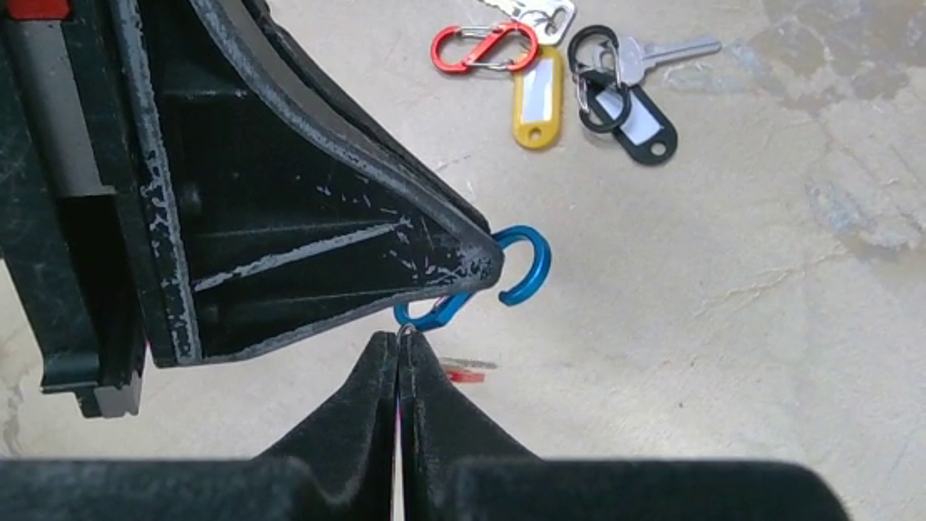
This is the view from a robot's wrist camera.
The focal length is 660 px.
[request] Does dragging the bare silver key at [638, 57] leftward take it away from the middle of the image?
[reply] no
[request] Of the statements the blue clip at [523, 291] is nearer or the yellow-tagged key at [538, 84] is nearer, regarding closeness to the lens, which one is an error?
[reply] the yellow-tagged key is nearer
